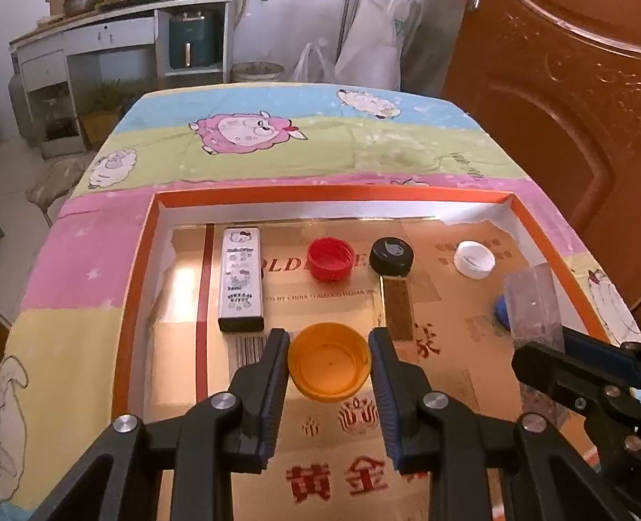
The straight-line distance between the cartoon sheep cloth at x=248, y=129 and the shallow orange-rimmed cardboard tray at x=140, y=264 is 23.2 centimeters.
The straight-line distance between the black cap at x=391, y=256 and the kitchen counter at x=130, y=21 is 155.1 centimeters.
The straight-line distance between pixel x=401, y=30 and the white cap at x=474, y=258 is 129.2 centimeters.
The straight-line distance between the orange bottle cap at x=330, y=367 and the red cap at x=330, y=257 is 10.3 centimeters.
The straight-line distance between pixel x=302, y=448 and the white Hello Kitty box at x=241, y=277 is 10.0 centimeters.
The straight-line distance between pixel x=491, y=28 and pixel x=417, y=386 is 94.4 centimeters.
